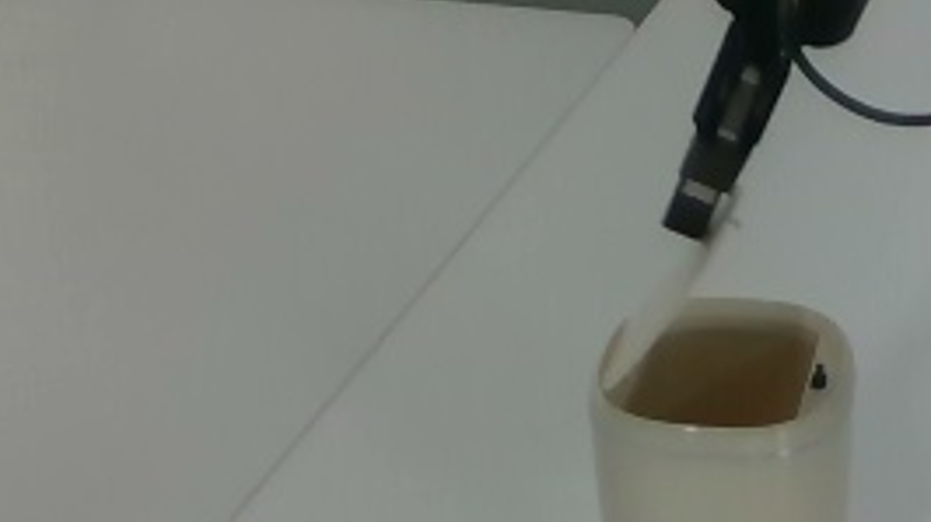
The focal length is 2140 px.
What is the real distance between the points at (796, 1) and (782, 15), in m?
0.009
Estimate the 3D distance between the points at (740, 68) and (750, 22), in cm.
2.2
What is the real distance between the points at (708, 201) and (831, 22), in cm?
12.0
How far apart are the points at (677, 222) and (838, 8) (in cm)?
14.7
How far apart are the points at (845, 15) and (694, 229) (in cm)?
14.2
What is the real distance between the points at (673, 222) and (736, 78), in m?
0.103
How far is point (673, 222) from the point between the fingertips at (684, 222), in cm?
1.4
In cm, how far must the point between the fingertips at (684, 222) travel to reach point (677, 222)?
1.4
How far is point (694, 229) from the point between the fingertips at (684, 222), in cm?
1.5
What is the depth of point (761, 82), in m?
0.959
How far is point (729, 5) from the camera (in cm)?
95.1
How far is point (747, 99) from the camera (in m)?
0.962
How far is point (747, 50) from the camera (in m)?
0.955
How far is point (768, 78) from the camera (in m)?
0.959
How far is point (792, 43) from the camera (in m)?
0.950
